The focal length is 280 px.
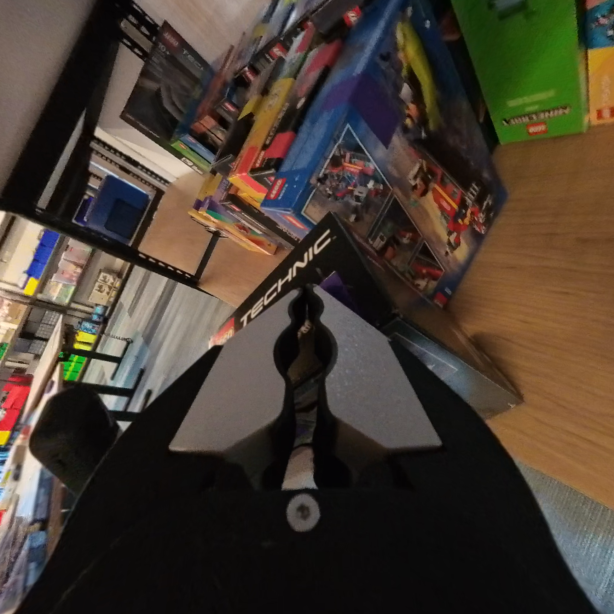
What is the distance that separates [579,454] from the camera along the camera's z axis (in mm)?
245

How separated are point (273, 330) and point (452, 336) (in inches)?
5.69

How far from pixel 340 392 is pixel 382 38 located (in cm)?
25.8

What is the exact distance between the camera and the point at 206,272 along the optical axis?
1.009 m

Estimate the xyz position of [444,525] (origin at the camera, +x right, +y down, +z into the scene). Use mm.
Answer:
(23, 37, 47)

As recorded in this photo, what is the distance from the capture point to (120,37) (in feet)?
2.775

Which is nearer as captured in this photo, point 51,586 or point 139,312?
point 51,586

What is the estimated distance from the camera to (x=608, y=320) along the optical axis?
0.263 m

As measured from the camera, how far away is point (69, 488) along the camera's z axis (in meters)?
0.174

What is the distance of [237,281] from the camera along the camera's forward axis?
818mm

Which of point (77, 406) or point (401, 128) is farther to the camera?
point (401, 128)

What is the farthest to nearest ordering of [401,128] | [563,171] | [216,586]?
1. [563,171]
2. [401,128]
3. [216,586]

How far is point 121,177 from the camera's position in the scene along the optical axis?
2.396 meters

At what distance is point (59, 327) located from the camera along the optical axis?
122.56 inches

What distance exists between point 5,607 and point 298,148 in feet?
5.771

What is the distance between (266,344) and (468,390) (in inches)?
6.89

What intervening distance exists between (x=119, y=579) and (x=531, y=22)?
44.4 cm

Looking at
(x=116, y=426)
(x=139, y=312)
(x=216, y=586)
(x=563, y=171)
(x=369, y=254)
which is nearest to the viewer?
(x=216, y=586)

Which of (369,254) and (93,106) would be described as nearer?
(369,254)

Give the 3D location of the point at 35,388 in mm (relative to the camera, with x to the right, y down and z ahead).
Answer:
(-2599, 780, 2703)

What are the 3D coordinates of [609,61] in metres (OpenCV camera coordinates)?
(0.284, -0.230, 0.274)

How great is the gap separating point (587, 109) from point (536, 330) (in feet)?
0.825

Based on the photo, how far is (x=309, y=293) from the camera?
0.419 ft
